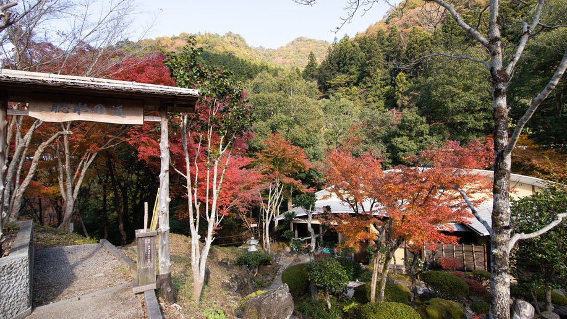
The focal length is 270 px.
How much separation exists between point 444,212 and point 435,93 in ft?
50.1

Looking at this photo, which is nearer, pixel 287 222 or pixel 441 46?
pixel 441 46

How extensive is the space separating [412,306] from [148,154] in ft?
34.5

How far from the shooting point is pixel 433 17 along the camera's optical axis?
17.7 feet

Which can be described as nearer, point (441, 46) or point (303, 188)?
point (441, 46)

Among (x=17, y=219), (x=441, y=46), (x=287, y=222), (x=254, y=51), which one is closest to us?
(x=441, y=46)

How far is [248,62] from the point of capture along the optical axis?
4531 cm

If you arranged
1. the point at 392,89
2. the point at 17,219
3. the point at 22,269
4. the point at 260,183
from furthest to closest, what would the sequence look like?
1. the point at 392,89
2. the point at 260,183
3. the point at 17,219
4. the point at 22,269

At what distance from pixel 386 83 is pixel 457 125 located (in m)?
15.5

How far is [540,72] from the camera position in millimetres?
15633

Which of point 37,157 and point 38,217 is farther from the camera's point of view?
point 38,217

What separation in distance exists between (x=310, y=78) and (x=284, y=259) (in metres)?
35.3

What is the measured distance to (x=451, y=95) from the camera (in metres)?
19.3

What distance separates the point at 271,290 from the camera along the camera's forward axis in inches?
199

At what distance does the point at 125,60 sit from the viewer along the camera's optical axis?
31.6 feet

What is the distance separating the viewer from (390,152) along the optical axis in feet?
65.9

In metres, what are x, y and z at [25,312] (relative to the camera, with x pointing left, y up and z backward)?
(3.59, -2.13, -3.76)

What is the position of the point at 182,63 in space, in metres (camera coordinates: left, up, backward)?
(2.28, 2.15, -6.07)

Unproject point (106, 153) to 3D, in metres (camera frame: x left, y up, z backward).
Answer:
(9.28, 0.34, -14.17)

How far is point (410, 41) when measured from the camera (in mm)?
32031

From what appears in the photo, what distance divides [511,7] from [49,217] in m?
41.5

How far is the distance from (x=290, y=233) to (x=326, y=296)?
309 cm

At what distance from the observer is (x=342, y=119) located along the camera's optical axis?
81.4ft
